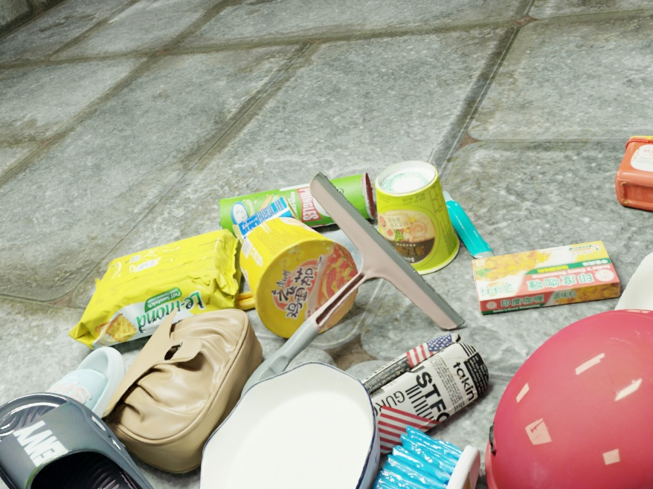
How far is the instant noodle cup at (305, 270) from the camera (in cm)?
87.0
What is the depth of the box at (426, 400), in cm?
73.4
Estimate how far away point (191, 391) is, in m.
0.742
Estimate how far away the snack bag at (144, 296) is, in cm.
96.2
